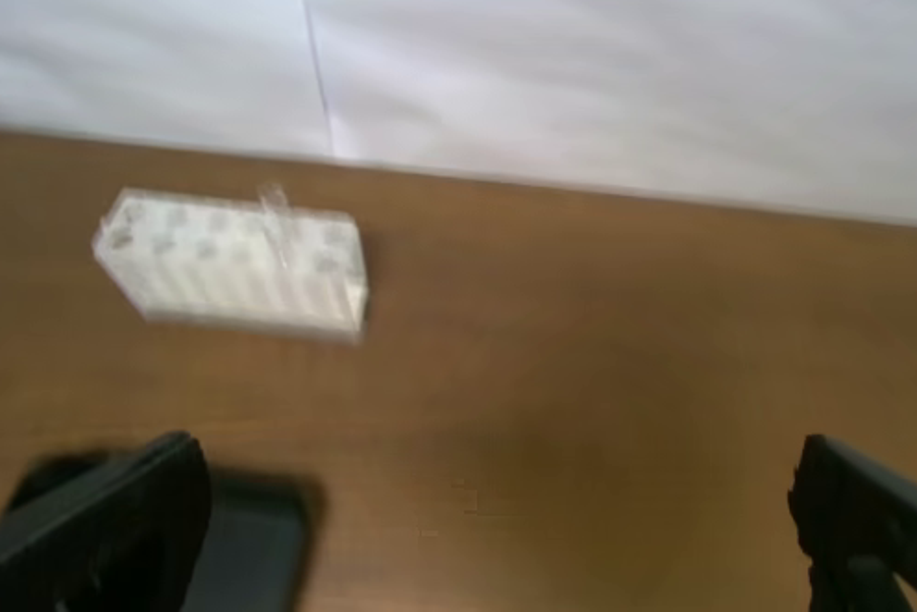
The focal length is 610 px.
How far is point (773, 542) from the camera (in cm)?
43.3
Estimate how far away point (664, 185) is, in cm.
61.8
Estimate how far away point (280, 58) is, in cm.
52.3
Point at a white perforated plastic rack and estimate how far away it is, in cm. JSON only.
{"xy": [244, 263], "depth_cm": 44.8}
